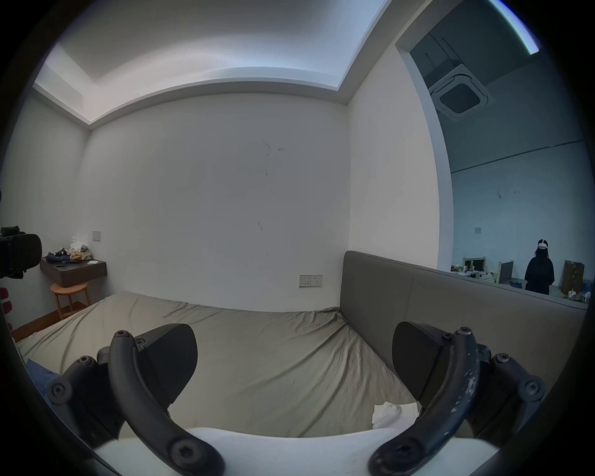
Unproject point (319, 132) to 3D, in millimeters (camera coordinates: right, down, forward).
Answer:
(185, -878, 1290)

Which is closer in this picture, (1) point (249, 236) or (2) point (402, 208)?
(2) point (402, 208)

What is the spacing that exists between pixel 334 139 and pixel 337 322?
1438 millimetres

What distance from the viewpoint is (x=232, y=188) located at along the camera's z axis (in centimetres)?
121.6

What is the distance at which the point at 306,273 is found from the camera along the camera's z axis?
4.291 ft

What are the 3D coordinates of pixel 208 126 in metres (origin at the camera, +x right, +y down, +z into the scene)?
(-0.754, -0.941, 1.163)

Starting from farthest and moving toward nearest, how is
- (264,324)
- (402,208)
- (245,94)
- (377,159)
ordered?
(245,94) → (264,324) → (377,159) → (402,208)

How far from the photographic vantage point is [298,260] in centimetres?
129.8

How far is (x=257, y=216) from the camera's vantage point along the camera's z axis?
4.093ft

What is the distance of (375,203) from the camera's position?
1002 millimetres

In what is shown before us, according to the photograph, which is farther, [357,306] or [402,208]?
[357,306]

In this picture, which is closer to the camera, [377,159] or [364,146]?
[377,159]

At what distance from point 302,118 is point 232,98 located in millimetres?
670

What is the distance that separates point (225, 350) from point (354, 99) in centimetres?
203.5

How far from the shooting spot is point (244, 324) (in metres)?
1.02

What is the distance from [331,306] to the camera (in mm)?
1343

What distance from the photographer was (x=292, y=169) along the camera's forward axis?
127.2cm

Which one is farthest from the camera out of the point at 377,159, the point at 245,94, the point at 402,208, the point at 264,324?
the point at 245,94

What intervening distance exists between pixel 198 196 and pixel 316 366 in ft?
4.41

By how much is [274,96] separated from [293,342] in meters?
1.88

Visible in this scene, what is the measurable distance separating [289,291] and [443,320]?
105.5 centimetres

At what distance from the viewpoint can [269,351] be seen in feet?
2.54

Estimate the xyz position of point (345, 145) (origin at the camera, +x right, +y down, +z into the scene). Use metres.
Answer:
(0.400, -0.781, 1.322)
